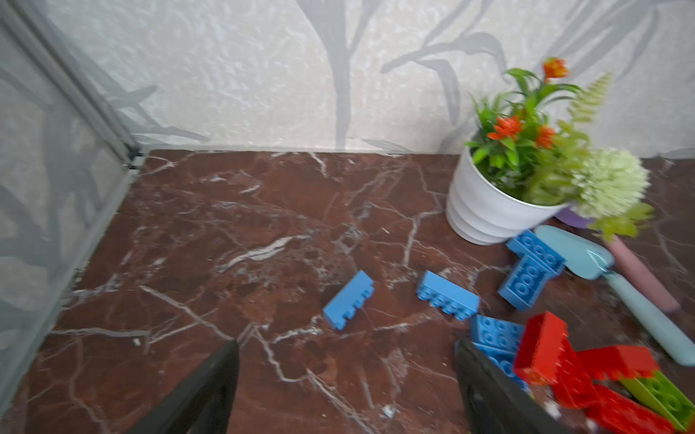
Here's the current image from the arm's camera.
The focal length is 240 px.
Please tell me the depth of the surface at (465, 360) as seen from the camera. 85 millimetres.
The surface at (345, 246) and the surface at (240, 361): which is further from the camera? The surface at (345, 246).
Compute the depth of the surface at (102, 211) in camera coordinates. 411 millimetres.
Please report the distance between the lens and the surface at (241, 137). 454 millimetres.
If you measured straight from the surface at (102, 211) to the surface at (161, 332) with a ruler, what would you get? 276 millimetres.
